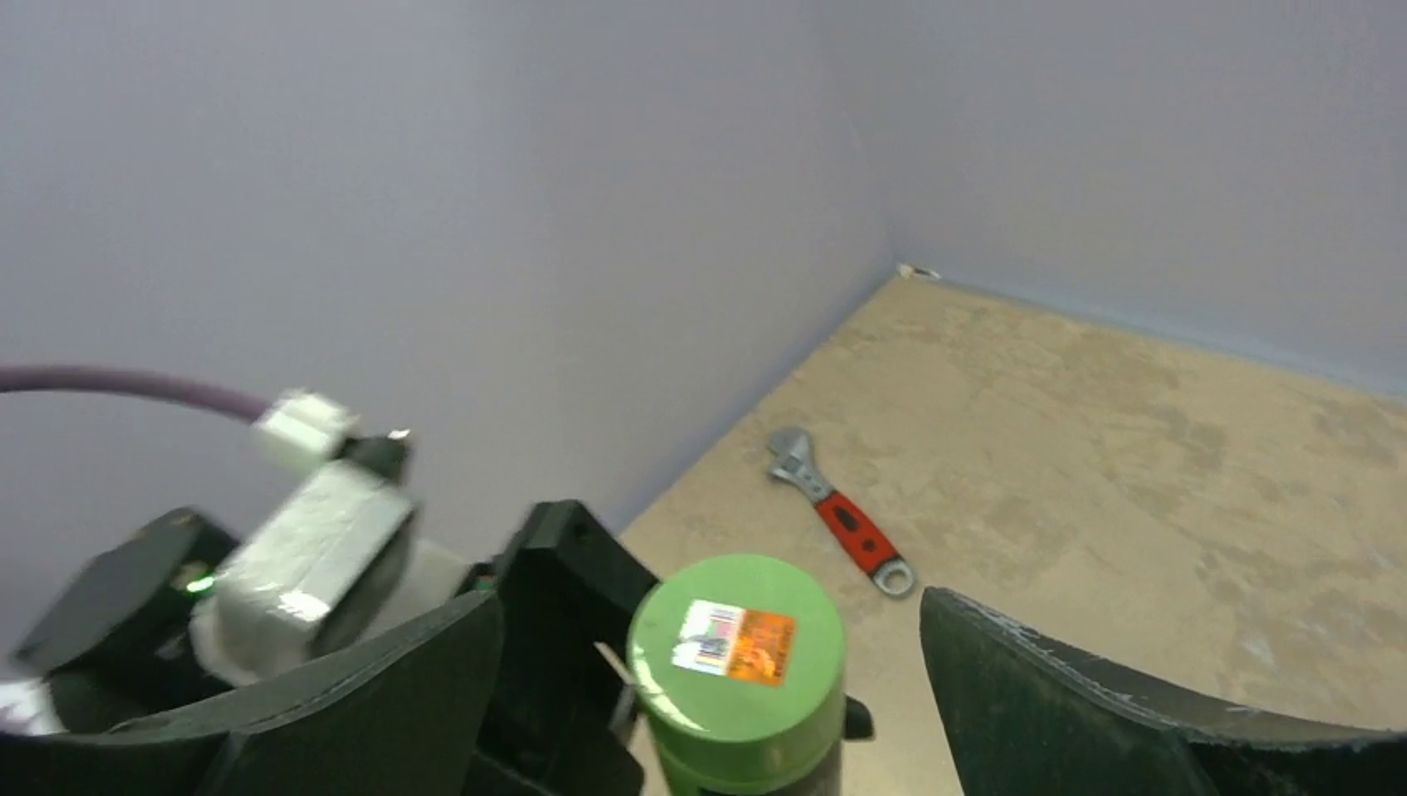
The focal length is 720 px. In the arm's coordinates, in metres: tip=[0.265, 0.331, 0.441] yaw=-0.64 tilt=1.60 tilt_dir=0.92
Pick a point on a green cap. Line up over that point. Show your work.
Green cap: at (735, 650)
Going straight down, the gripper lands at: (748, 639)
Gap right in the picture ≈ -0.003 m
Gap up in the picture ≈ -0.003 m
Picture right, in the arm's axes = (cos(yaw), sin(yaw)) = (cos(-0.64), sin(-0.64)) = (0.802, -0.597)
Picture up, in the arm's axes = (-sin(yaw), cos(yaw)) = (0.597, 0.802)
Move = gap right × picture right + gap up × picture up = -0.003 × (0.802, -0.597) + (-0.003) × (0.597, 0.802) = (-0.004, -0.001) m
Goal = tip + move = (0.265, 0.331) + (-0.004, -0.001) = (0.261, 0.330) m
Distance to move = √((-0.004)² + (-0.001)²) = 0.004 m
Already lined up (within 0.02 m)? 0.004 < 0.02, so yes
